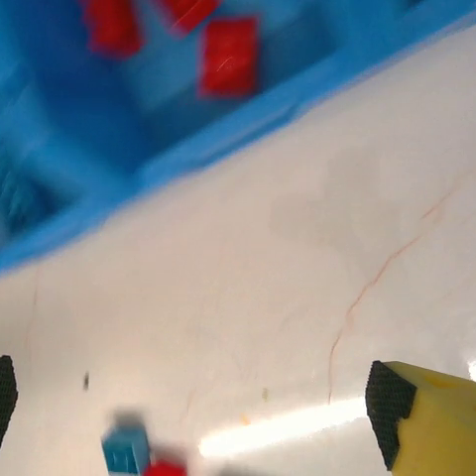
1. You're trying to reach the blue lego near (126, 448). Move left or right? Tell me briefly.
Left.
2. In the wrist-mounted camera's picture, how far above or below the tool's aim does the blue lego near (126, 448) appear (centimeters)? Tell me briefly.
Estimate: 22.4 cm down.
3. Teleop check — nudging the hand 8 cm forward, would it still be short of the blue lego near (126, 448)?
Yes
